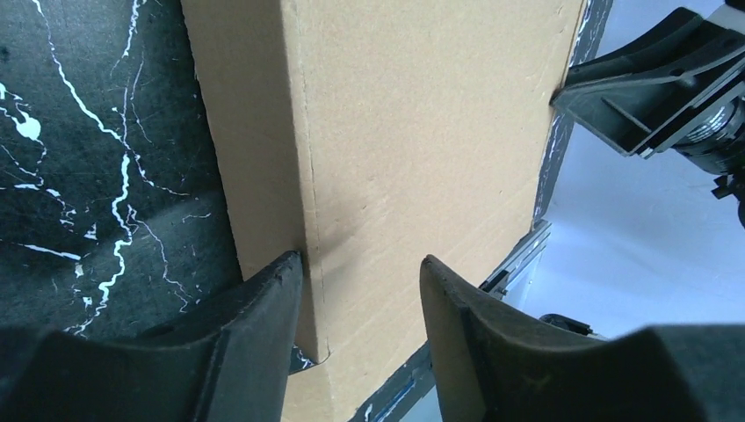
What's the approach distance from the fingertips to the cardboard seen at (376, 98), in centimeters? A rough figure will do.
Close to 4 centimeters.
